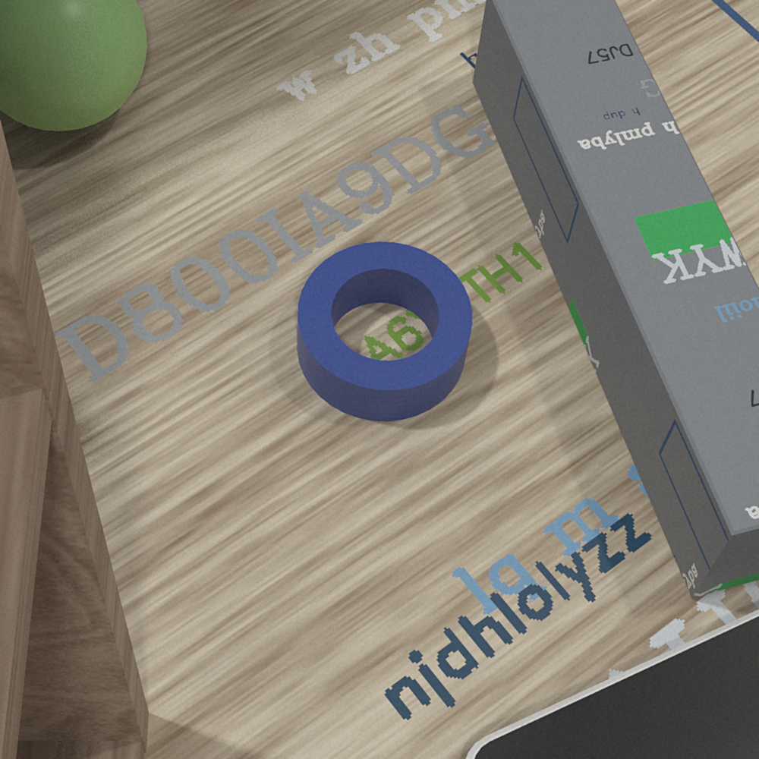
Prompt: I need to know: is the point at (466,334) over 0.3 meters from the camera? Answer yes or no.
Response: yes

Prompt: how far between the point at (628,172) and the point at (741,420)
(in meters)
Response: 0.085 meters

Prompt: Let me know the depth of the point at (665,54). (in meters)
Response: 0.526 meters

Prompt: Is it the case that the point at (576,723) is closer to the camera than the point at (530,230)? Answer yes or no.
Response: yes

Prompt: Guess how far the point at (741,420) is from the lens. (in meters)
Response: 0.403 meters

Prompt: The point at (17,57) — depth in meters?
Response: 0.451 meters

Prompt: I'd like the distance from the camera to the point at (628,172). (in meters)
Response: 0.442 meters

